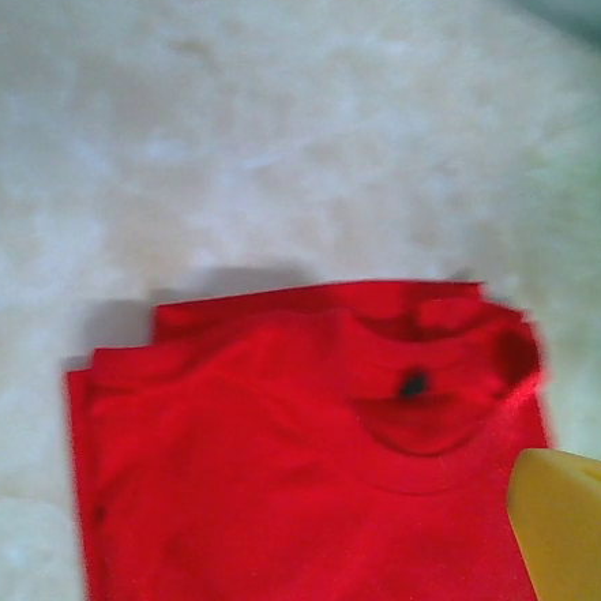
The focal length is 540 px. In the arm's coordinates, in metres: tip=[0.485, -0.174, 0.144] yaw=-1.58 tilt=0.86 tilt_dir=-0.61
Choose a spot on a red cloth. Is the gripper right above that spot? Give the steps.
Red cloth: at (308, 443)
Spot straight below the gripper: (55, 433)
Offset right in the picture ≈ 0.097 m
Offset up in the picture ≈ -0.005 m
Picture right, in the arm's axes = (cos(yaw), sin(yaw)) = (cos(-1.58), sin(-1.58)) = (-0.009, -1.000)
Picture up, in the arm's axes = (-sin(yaw), cos(yaw)) = (1.000, -0.009)
Move = offset right × picture right + offset up × picture up = 0.097 × (-0.009, -1.000) + (-0.005) × (1.000, -0.009) = (-0.006, -0.097) m
Target = tip + move = (0.485, -0.174) + (-0.006, -0.097) = (0.479, -0.271) m
Length of the move = √((-0.006)² + (-0.097)²) = 0.097 m
Lined up (within 0.02 m)? 0.097 ≥ 0.02, so no
